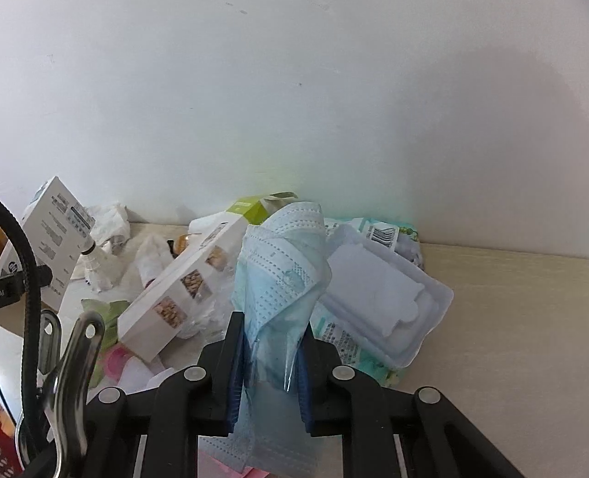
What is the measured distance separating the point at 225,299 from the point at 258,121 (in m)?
0.189

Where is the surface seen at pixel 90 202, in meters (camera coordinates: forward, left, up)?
(0.450, 0.404, 0.077)

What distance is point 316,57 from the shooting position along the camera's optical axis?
22.9 cm

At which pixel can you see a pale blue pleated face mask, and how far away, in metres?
[280, 278], 0.103 metres

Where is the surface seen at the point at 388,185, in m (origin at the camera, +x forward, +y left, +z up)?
(0.303, -0.108, 0.060)

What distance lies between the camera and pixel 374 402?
0.066m

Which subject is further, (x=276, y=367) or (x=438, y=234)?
(x=438, y=234)

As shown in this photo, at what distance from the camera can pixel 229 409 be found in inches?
2.63

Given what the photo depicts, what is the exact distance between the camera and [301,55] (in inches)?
9.04

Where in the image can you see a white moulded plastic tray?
[385,296]

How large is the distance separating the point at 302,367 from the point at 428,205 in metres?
0.282

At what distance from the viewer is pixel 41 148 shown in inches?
14.33

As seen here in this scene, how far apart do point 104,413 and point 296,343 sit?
0.223ft

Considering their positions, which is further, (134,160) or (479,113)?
(134,160)

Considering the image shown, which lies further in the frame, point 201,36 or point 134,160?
point 134,160

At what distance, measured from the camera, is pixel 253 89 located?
0.264m

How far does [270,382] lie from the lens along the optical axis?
0.091 m

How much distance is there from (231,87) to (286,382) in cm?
28.3

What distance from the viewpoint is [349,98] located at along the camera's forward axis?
25.2 cm
